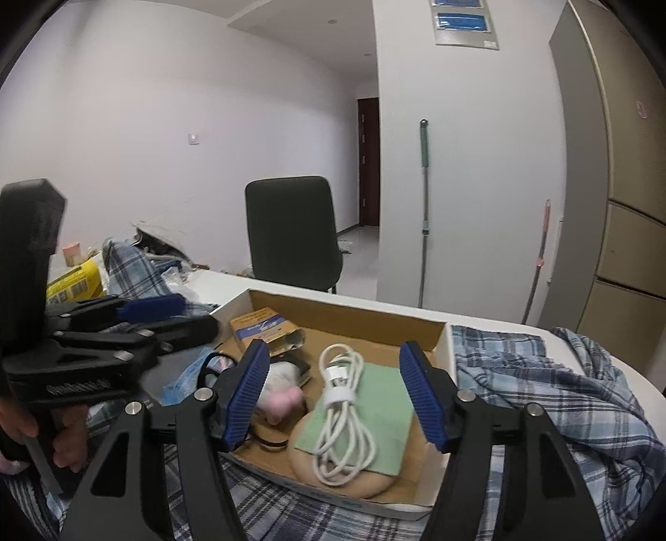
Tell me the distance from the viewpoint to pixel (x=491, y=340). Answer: About 266 millimetres.
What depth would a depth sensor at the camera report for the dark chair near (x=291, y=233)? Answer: About 1004 millimetres.
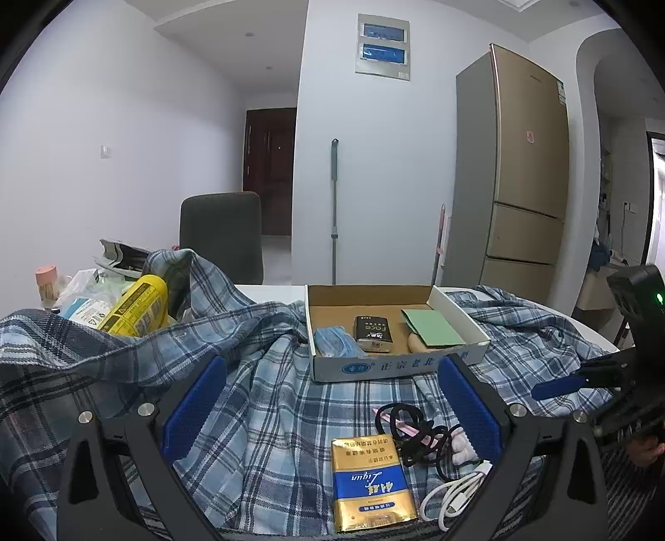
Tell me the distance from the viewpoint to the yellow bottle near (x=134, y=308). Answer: About 189 millimetres.
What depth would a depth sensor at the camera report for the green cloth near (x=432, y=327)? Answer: About 349 millimetres.
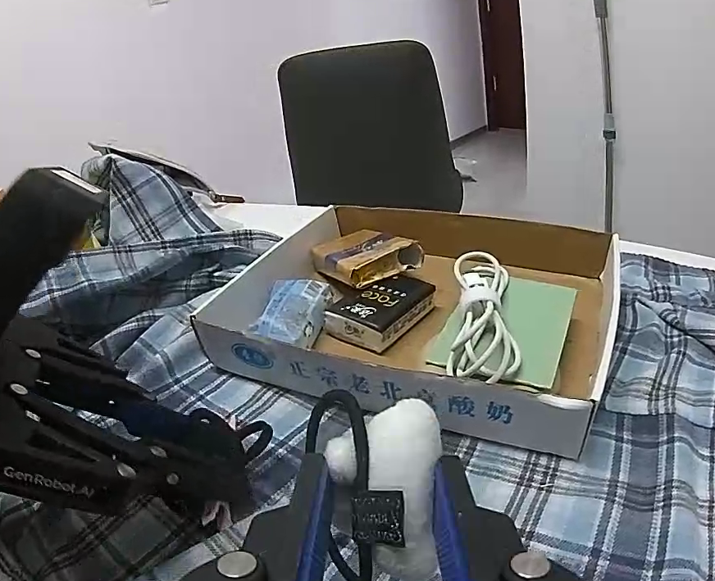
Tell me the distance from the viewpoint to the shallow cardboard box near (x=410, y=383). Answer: About 240 millimetres.
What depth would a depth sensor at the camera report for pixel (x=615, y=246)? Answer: About 312 millimetres.
